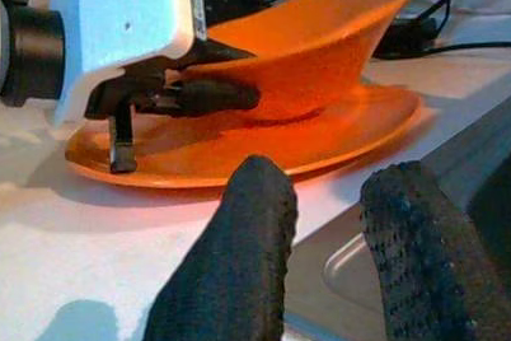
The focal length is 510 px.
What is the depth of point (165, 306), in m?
0.064
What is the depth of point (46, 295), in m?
0.214
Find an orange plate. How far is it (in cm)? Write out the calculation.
Pixel: (181, 153)
Edge pixels: (71, 165), (413, 119)
Apparent span = √((413 - 71)² + (165 - 119)²) = 345 px
Actual span ≈ 20.5 cm
Distance from the camera = focal length × actual span / apparent span = 510 × 20.5 / 345 = 30.3 cm
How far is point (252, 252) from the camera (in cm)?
6.9
